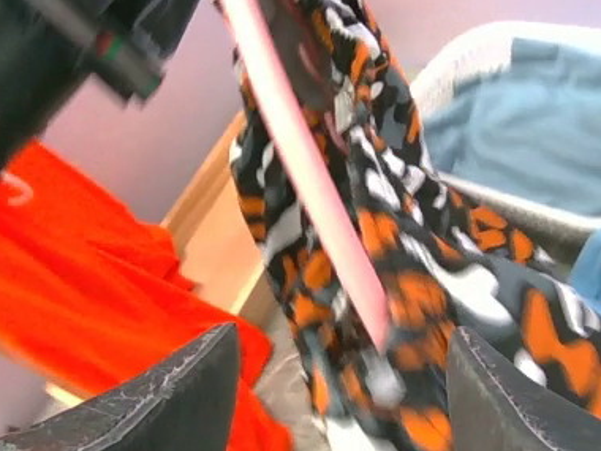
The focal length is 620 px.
the depth at pixel (x=430, y=276)? A rough figure will do. Tell me briefly.
Somewhere near 21 centimeters.
the depth at pixel (x=111, y=46)? A rough figure will do. Tell me briefly.
Somewhere near 26 centimeters.
the depth at pixel (x=141, y=386)? A rough figure will do. Tell me briefly.
Somewhere near 10 centimeters.
